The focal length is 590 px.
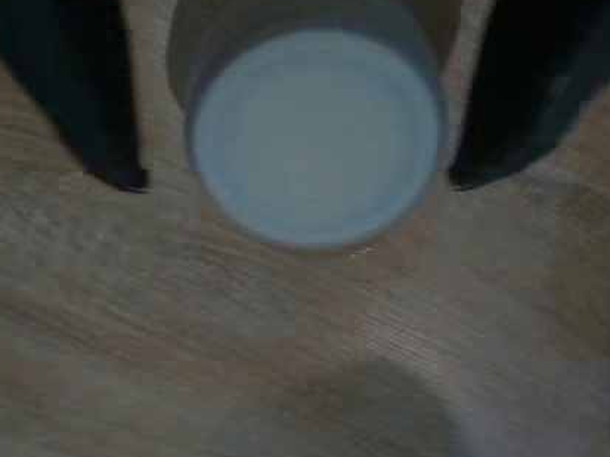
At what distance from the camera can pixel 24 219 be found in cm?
24.6

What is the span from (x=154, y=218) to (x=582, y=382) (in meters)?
0.228

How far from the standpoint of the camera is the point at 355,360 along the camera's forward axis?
29.6 centimetres

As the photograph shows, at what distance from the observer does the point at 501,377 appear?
0.303m

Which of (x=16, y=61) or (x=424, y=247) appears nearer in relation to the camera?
(x=16, y=61)

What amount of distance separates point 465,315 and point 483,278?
2.3 cm

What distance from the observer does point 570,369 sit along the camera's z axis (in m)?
0.300

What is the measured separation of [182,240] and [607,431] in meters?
0.255

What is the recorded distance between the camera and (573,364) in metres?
0.297

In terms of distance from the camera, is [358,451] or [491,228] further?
[358,451]

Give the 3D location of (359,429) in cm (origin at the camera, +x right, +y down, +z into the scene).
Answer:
(3.1, 11.4, 33.1)

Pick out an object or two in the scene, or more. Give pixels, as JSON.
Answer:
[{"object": "white round cap", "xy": [316, 133]}]

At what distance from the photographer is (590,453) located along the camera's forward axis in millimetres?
342

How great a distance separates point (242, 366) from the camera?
0.982 feet

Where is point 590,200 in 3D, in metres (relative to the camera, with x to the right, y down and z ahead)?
(0.111, -0.011, 0.239)

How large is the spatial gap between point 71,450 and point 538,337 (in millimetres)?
280

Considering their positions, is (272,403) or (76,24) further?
(272,403)

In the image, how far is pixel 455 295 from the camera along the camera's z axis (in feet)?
0.886
